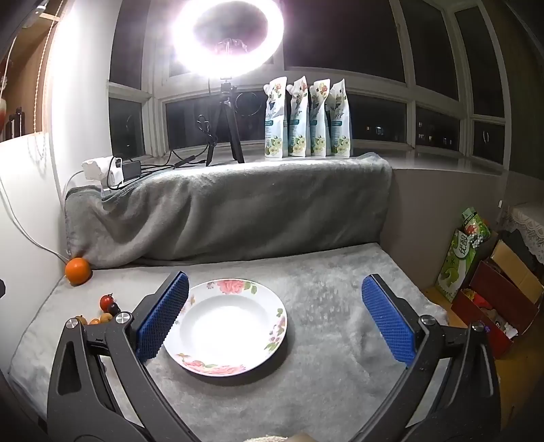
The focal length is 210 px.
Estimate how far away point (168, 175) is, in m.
0.380
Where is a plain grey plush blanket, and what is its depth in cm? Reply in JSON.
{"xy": [263, 209], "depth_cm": 40.8}
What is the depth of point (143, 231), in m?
0.393
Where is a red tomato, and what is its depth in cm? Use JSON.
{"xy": [106, 300], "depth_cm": 27.5}
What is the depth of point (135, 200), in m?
0.371
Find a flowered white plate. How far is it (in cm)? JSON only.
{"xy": [231, 324], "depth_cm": 27.8}
